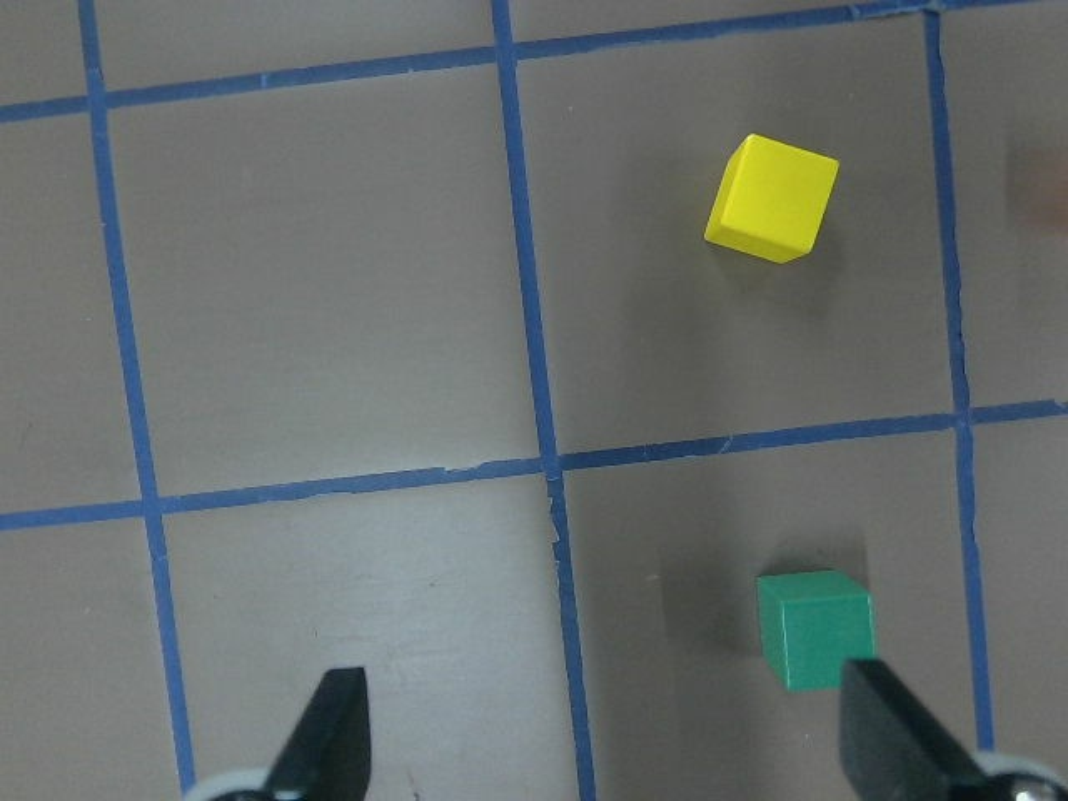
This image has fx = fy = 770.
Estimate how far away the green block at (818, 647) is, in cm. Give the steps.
Actual size ≈ 6.2 cm
Opposite edges: (813, 573), (822, 688)
Apparent size = √((822 − 813)² + (688 − 573)²) = 115 px
Distance from the camera = focal length × actual size / apparent size = 770 × 6.2 / 115 = 41.5 cm
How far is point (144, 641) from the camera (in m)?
0.462
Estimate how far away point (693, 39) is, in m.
0.440
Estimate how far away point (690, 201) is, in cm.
44.4
